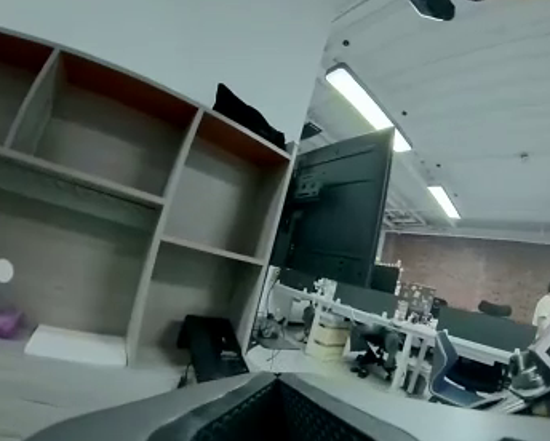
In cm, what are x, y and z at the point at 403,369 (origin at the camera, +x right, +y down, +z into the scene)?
(129.7, 145.7, 194.7)

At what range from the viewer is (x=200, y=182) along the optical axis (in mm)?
609

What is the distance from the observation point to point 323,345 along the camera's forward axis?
264.6 centimetres

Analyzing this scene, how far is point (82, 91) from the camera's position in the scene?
436mm

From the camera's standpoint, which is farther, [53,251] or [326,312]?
[326,312]

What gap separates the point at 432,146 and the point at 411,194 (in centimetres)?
141.7

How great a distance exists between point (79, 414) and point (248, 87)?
0.839 meters

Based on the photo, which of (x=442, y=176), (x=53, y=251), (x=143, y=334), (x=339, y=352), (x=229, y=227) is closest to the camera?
(x=53, y=251)

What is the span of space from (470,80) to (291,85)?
194.3 centimetres

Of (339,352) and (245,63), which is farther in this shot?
(339,352)

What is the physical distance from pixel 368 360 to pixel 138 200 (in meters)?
3.126

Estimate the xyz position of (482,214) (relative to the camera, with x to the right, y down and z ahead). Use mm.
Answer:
(3829, -207, 3691)

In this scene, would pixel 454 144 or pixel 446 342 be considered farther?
pixel 454 144

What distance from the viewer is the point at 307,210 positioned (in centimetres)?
122.2

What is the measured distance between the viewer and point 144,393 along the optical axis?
318 millimetres

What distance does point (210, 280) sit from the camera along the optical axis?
24.28 inches

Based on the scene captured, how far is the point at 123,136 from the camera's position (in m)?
0.499

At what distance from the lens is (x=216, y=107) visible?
22.10 inches

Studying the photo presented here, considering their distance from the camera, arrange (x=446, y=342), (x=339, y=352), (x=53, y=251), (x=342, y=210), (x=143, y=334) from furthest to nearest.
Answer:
(x=339, y=352) → (x=446, y=342) → (x=342, y=210) → (x=143, y=334) → (x=53, y=251)

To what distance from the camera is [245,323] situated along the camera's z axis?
563 mm

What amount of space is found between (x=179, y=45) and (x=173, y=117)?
0.757ft

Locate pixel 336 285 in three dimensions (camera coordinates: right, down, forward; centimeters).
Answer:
(73.7, 76.4, 274.3)

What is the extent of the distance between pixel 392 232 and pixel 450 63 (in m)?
4.144
